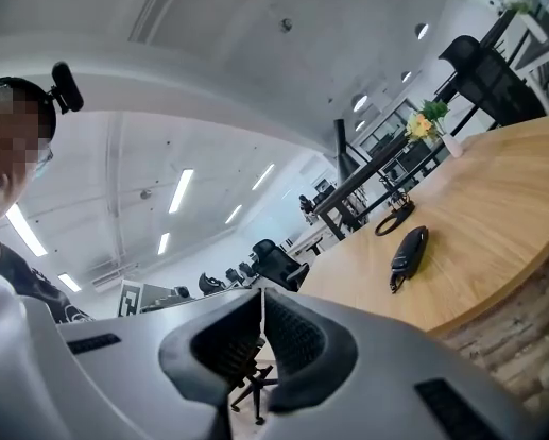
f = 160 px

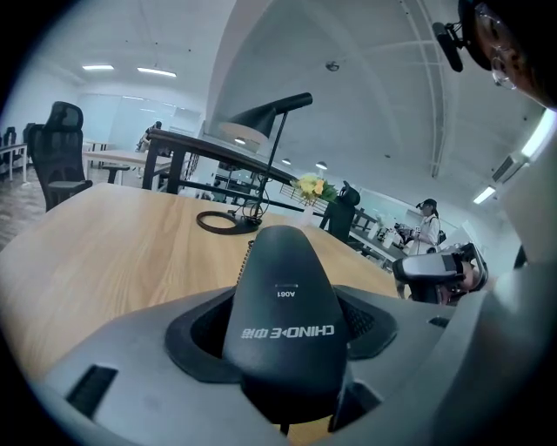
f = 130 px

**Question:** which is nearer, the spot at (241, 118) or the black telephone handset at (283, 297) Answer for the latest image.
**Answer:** the black telephone handset at (283, 297)

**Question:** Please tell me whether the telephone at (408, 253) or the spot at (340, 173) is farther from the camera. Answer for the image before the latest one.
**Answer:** the spot at (340, 173)

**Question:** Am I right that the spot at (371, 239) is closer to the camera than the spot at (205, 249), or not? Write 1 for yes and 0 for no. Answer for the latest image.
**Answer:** 0

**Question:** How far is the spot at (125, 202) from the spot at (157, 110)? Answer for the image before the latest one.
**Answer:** 2.97 m

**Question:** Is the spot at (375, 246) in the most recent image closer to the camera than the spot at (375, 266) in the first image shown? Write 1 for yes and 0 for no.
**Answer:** 0

